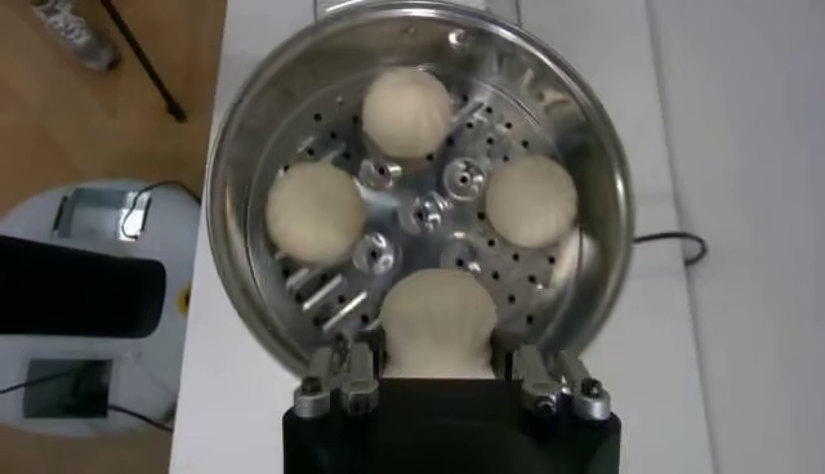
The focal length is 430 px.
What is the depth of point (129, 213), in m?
1.02
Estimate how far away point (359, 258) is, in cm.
34.7
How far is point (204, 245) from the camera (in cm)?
48.6
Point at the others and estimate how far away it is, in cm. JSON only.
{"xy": [316, 213], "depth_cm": 30.6}
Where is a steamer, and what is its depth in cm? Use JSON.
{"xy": [240, 117], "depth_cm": 29.4}
